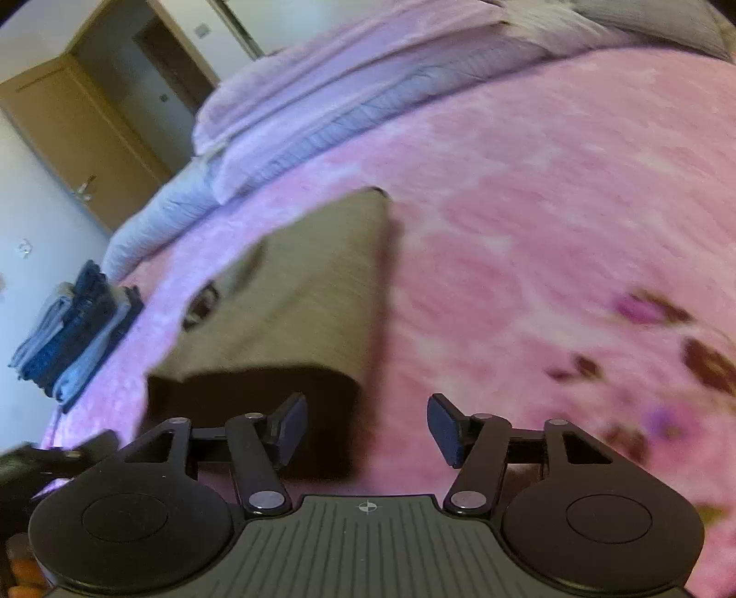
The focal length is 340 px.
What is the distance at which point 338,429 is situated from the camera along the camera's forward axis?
7.59 inches

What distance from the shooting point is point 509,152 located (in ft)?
1.13

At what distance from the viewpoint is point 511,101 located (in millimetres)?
438

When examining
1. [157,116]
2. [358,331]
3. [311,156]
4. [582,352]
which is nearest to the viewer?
[582,352]

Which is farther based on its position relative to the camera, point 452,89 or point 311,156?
point 311,156

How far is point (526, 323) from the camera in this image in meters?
0.20

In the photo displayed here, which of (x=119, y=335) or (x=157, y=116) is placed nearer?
(x=119, y=335)

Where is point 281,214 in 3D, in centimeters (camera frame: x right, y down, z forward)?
(-13.7, -17.4, 56.8)

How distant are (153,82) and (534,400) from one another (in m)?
4.54

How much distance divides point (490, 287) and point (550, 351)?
0.07m

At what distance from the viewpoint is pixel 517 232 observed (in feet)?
0.83

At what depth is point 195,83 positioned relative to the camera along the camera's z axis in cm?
305.8

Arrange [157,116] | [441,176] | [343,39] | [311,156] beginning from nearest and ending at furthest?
[441,176]
[343,39]
[311,156]
[157,116]

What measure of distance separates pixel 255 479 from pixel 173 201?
0.96 metres

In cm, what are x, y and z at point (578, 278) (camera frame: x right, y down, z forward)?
(14.5, -2.4, 19.3)

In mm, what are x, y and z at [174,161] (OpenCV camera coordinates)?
(-2124, -1755, 3204)

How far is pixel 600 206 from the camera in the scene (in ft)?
0.73

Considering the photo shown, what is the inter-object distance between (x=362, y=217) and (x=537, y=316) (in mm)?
181

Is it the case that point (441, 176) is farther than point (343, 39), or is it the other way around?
point (343, 39)

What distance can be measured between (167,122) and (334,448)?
4.27 m

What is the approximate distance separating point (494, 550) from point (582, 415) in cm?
13.6

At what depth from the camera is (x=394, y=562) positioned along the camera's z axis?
0.04m

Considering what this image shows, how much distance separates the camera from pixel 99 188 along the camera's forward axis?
1.80 meters
